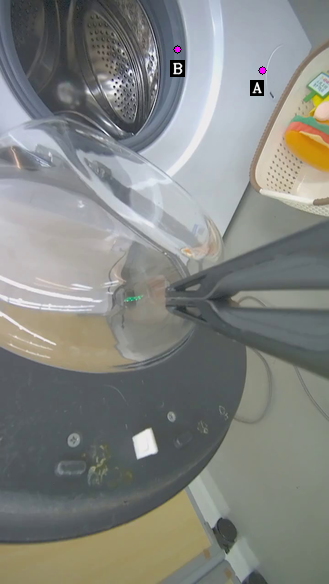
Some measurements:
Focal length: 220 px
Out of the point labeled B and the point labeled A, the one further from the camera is the point labeled A.
